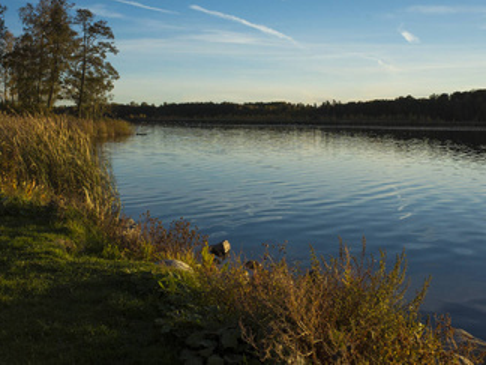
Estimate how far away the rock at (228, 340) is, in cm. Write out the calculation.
Opposite edges: (230, 329), (229, 349)
Real span ≈ 20.7 cm
Span in pixels = √((230 - 229)² + (349 - 329)²) = 20 px
Focal length ≈ 460 px
Distance from the camera = focal length × real span / span in pixels = 460 × 20.7 / 20 = 476.1 cm
